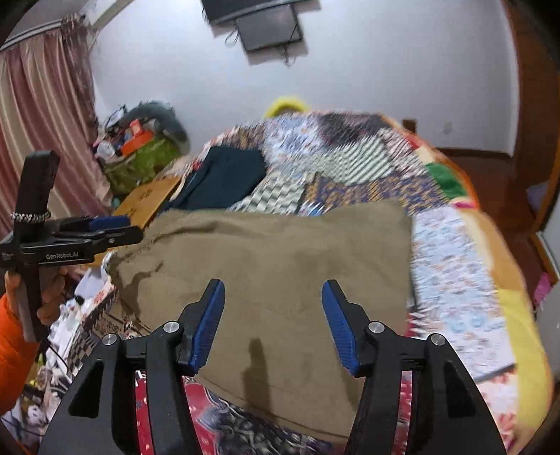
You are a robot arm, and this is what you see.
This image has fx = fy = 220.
Tell me the distance between the camera and the spot at pixel (233, 98). Report lengths in cm. Reply in plain English. In this image, the depth of the spot at pixel (233, 98) is roughly 141 cm.
From the camera, how far is the spot at pixel (123, 81), in cm? Reply in plain English. Seen from the camera, the spot at pixel (123, 81) lies at a depth of 128 cm.
Which is nearer to the camera, would you say: the spot at pixel (341, 265) or the spot at pixel (267, 120)? Reply in plain English. Looking at the spot at pixel (341, 265) and the spot at pixel (267, 120), what sits nearer the lens is the spot at pixel (341, 265).
Is the camera closer to the spot at pixel (440, 296) than to the spot at pixel (87, 289)? Yes.
Distance from camera to the spot at pixel (265, 125): does it exceed 50 cm? Yes.
I need the actual distance from the spot at pixel (123, 81) to the spot at pixel (233, 98), not the on-screen one. Report lengths in cm. Reply in plain English. Taking depth into account, the spot at pixel (123, 81) and the spot at pixel (233, 98) are 114 cm apart.
